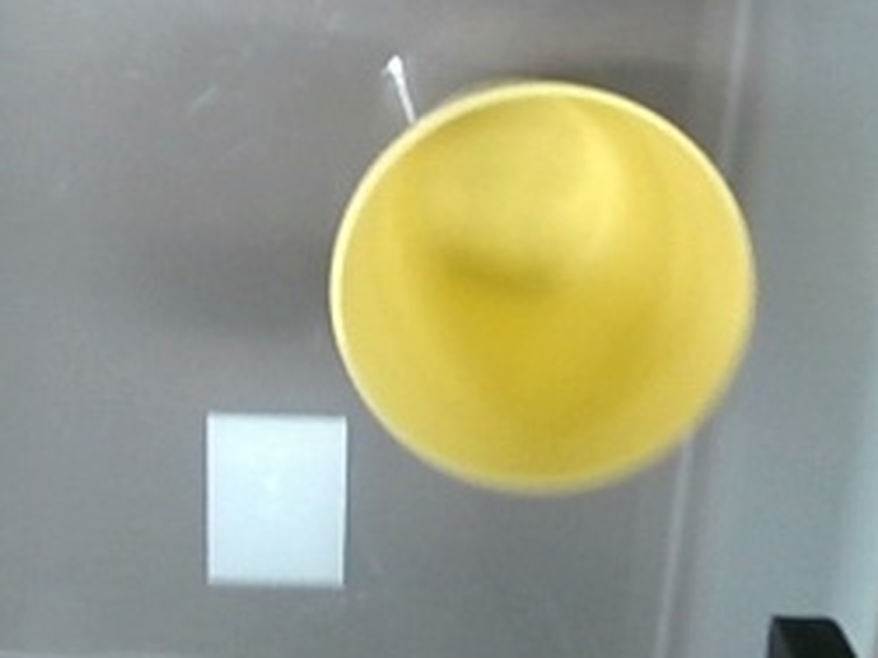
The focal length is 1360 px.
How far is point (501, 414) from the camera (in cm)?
27.7
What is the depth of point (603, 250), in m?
0.319
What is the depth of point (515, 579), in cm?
35.1
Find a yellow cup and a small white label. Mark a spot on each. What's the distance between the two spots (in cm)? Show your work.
Yellow cup: at (540, 288), depth: about 32.5 cm
Small white label: at (278, 470), depth: about 34.3 cm
Gap across the image: about 8.1 cm
Depth gap = 34.3 - 32.5 = 1.8 cm
Straight-line distance = sqrt(gap across the image^2 + depth gap^2) = sqrt(8.1^2 + 1.8^2) = 8.3 cm
